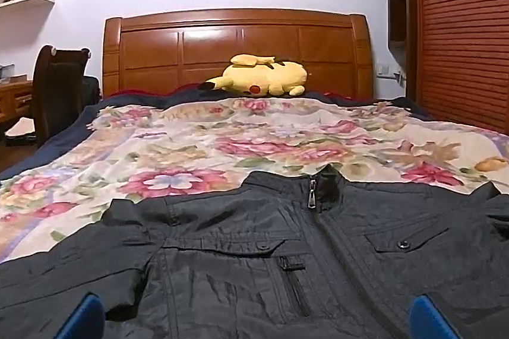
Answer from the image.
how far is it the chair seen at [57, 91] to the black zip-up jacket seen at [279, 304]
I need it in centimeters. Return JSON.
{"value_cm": 127.8}

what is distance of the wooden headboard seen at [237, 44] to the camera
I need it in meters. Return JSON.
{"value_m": 1.825}

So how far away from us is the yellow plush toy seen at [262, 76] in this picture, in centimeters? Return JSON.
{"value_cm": 166.3}

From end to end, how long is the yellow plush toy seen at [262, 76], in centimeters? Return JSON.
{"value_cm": 40.2}

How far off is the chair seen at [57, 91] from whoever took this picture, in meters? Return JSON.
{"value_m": 1.211}

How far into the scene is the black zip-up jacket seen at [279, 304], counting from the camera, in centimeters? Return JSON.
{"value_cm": 33.1}

